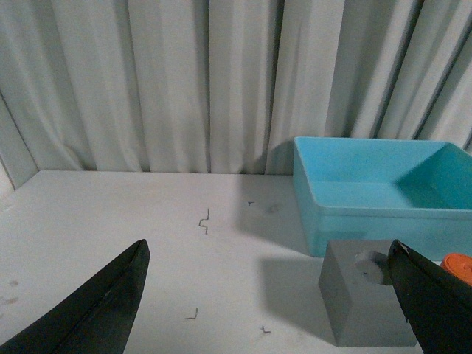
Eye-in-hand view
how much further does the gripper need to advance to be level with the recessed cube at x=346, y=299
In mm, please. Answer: That'd be 124 mm.
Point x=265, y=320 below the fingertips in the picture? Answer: Yes.
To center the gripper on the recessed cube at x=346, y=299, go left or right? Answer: Right, as far as I can tell.
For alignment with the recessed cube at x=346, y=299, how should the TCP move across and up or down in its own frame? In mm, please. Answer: Move the gripper 106 mm right and 188 mm down.
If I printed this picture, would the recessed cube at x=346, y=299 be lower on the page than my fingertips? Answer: Yes.
